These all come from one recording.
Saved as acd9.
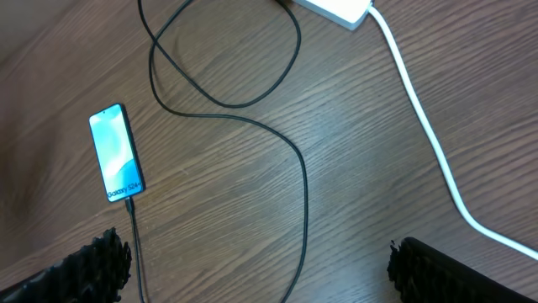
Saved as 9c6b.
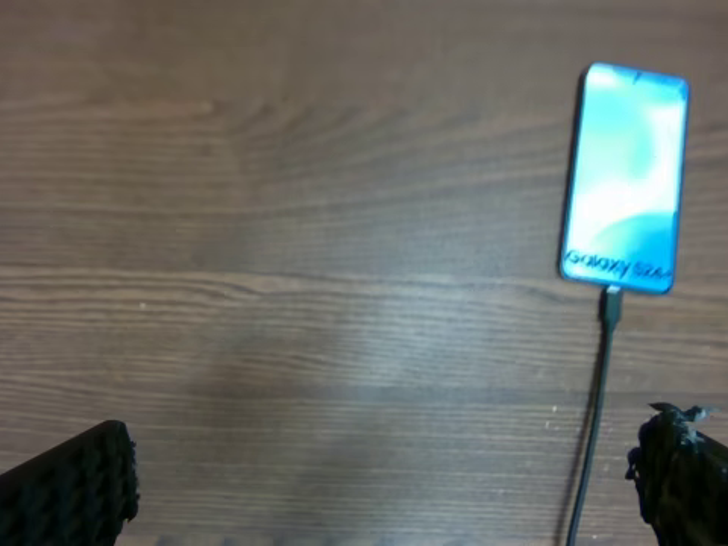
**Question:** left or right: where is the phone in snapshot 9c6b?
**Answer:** right

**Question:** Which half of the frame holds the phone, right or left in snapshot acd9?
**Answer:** left

